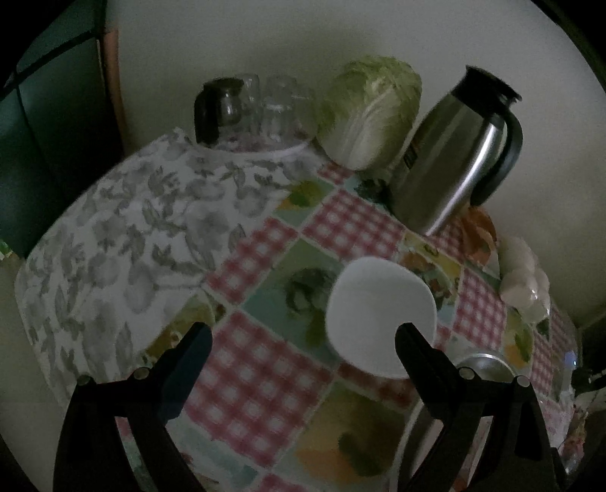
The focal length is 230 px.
- For the log: distance between the white bowl seen at <379, 314> and the cabbage seen at <371, 110>?
- about 26.5 cm
- The surface at <285, 98> to the surface at <262, 380>, how far?
- about 42.7 cm
- Estimate how far from the lens the surface at <285, 98> is.
- about 34.2 cm
- Relative to the camera, is the surface at <262, 380> nearer than the cabbage seen at <371, 110>?
- yes
- depth from camera for the white bowl seen at <379, 314>
- about 23.2 cm
- Which is nearer to us in this shot, the surface at <213, 137> or the surface at <214, 327>?
- the surface at <214, 327>
